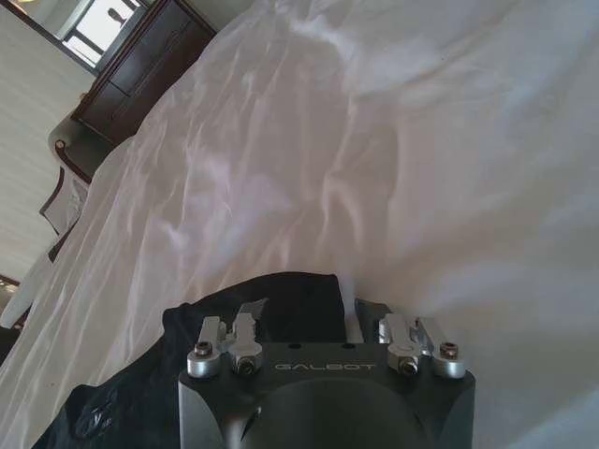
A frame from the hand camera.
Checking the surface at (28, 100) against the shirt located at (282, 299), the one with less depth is the shirt located at (282, 299).
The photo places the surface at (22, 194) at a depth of 333 cm.
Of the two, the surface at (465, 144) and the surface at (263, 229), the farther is the surface at (263, 229).
